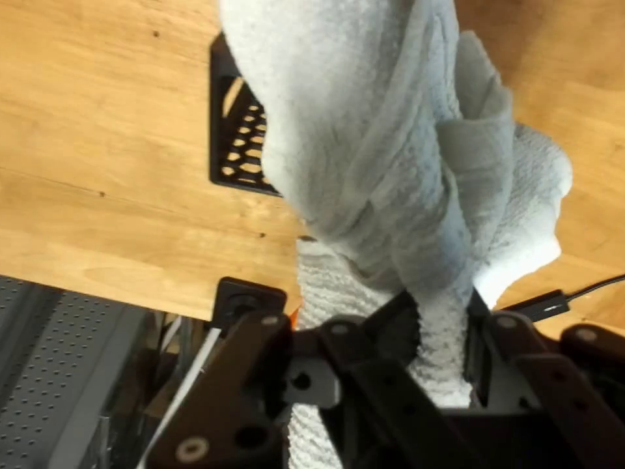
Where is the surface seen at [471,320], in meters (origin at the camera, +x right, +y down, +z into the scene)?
(0.045, 0.025, 0.133)

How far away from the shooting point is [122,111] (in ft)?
1.35

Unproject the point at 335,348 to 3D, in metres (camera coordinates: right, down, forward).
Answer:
(0.006, 0.027, 0.113)

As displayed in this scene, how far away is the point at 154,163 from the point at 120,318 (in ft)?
3.03

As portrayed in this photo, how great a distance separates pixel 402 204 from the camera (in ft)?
0.46

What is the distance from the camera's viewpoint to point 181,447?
85 mm

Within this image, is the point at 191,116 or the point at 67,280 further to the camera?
the point at 67,280

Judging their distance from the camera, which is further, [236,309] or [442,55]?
[236,309]

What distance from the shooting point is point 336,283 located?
167mm

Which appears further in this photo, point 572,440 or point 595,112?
point 595,112

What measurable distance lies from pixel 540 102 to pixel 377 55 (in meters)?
0.29

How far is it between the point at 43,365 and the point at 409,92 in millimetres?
1219

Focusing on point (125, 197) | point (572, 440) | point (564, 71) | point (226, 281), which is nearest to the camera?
point (572, 440)

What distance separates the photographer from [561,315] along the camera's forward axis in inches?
20.30

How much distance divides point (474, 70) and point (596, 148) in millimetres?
289

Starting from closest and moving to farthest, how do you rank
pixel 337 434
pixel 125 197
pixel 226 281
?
pixel 337 434
pixel 125 197
pixel 226 281

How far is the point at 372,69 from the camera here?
0.14 metres

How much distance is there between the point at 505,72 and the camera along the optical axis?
356mm

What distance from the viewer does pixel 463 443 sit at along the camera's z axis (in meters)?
0.07

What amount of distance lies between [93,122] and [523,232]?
14.73 inches

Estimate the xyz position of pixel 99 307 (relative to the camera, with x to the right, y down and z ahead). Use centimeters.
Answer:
(-53.4, 18.6, 124.8)

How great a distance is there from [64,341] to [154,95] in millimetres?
966

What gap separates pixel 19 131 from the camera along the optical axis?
0.43m
